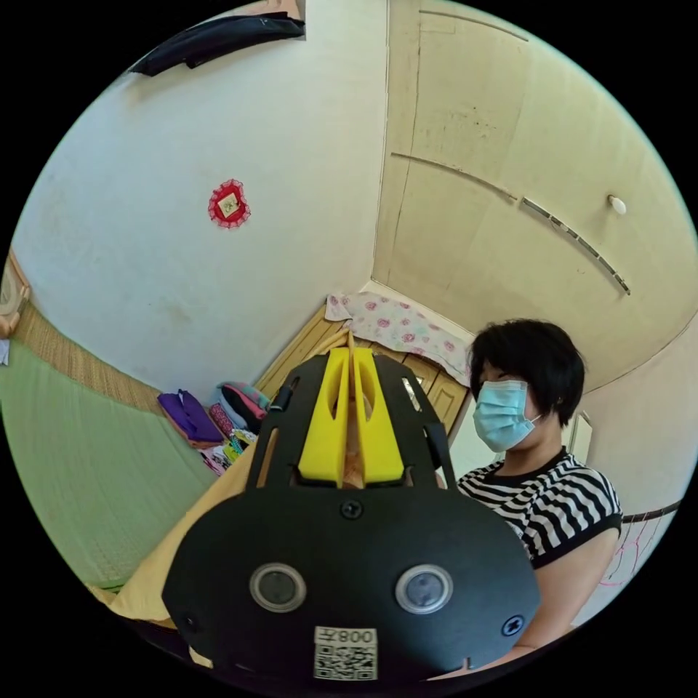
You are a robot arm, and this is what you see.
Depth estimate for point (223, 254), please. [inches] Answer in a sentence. From where the picture was taken, point (223, 254) is about 37.9 inches away.
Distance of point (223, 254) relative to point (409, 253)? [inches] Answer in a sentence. The 3D distance between point (409, 253) and point (223, 254) comes to 78.9 inches.
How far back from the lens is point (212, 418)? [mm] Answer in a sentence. Looking through the camera, point (212, 418) is about 1320 millimeters away.
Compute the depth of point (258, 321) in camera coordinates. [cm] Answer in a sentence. In this image, the depth of point (258, 321) is roughly 154.6 centimeters.
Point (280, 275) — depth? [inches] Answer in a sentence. The depth of point (280, 275) is 57.7 inches.
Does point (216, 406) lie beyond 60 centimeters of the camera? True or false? true
